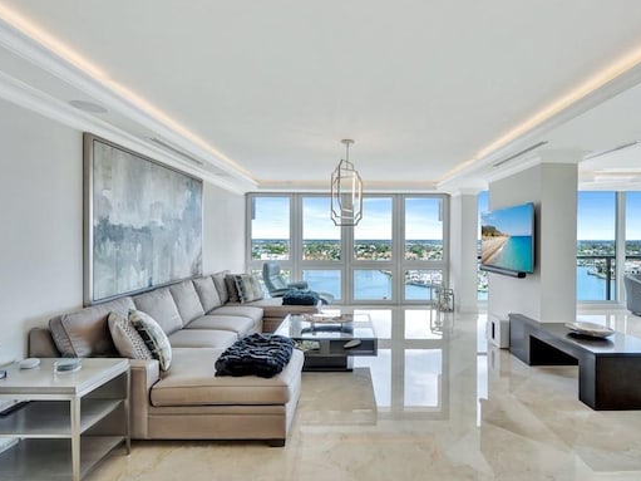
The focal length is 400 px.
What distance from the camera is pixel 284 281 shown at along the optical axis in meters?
7.50

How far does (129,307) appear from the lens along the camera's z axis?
3.63 m

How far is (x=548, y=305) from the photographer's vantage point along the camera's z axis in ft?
14.0

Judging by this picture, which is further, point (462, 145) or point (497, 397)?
point (462, 145)

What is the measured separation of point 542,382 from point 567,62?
2901 mm

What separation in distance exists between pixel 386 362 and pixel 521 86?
3.03 m

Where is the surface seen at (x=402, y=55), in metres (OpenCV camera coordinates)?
(0.49, -1.09, 2.36)

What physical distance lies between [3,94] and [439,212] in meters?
7.11

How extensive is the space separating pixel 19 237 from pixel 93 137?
1.06 m

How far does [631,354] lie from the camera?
3091 millimetres

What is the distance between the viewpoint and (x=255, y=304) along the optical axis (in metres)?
5.97

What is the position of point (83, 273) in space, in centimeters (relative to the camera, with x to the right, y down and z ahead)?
(-186, 26, 335)

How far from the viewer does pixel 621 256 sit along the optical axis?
304 inches

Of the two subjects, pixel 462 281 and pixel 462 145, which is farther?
pixel 462 281

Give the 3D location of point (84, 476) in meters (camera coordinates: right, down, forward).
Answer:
(-1.35, 1.36, 2.42)

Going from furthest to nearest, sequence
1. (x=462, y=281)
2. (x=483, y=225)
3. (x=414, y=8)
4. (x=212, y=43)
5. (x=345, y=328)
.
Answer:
(x=462, y=281) → (x=483, y=225) → (x=345, y=328) → (x=212, y=43) → (x=414, y=8)

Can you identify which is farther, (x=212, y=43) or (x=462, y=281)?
(x=462, y=281)

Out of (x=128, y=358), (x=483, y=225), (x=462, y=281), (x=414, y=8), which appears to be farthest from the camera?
(x=462, y=281)

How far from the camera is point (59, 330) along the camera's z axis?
112 inches

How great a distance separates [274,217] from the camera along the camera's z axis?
8.49 m

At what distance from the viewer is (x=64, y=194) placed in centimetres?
315

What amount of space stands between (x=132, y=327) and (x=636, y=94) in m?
3.79

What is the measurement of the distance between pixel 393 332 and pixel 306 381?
87.8 inches
